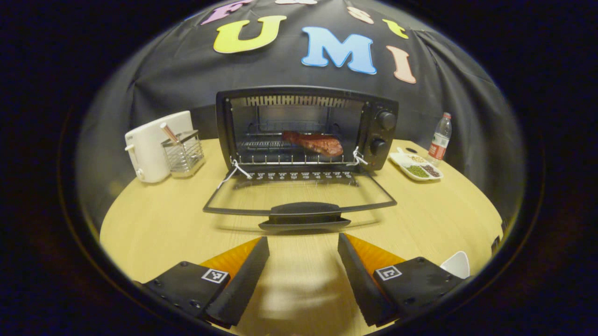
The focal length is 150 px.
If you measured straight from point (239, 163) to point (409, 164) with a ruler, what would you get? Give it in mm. Looks like 459 mm.
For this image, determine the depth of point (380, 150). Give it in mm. Depth: 274 mm.
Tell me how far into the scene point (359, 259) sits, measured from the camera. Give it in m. Depth: 0.089 m.
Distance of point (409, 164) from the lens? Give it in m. Approximately 0.359 m.
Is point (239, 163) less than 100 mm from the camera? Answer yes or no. No
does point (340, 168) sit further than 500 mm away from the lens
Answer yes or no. No
